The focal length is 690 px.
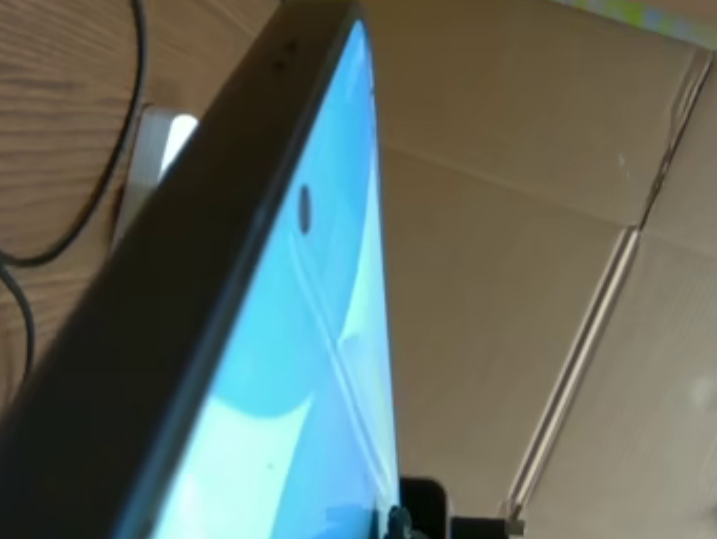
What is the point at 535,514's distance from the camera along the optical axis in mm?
879

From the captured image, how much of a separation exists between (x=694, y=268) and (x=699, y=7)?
0.285 m

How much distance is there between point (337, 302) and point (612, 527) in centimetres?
91.5

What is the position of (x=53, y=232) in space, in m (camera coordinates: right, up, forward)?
(-0.188, 0.023, 0.413)

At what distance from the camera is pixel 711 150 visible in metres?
0.801

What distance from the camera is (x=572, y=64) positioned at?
81.6cm

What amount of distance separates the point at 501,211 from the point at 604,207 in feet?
0.389

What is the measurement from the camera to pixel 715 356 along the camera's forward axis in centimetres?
82.3

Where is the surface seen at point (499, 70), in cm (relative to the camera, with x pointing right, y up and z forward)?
(16.5, 23.3, 83.0)

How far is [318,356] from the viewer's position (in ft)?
0.228

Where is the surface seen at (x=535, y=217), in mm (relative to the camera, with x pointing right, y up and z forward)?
(211, 61, 839)

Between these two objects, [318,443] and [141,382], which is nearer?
[141,382]

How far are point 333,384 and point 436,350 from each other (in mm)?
810

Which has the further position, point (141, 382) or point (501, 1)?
point (501, 1)

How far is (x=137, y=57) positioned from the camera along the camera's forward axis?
0.446m

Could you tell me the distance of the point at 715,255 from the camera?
81.1 centimetres

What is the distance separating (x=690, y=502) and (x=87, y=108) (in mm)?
820

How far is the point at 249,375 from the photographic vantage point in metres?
0.051

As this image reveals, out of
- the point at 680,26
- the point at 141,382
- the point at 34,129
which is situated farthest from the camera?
the point at 680,26

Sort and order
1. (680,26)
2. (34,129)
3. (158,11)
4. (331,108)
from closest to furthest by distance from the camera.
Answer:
(331,108), (34,129), (158,11), (680,26)

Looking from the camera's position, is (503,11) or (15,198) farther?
(503,11)

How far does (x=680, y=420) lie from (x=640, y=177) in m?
0.297

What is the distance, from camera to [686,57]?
0.796 meters
